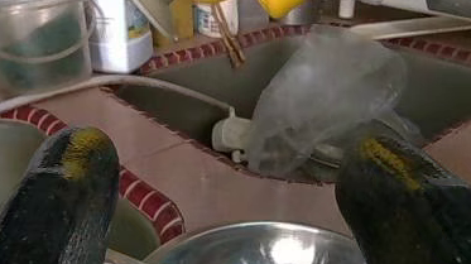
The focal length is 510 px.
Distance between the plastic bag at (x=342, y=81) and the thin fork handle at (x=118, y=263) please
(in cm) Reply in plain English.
50.8 centimetres or so.

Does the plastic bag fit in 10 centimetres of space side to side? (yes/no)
No

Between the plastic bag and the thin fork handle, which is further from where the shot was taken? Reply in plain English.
The plastic bag is the more distant one.

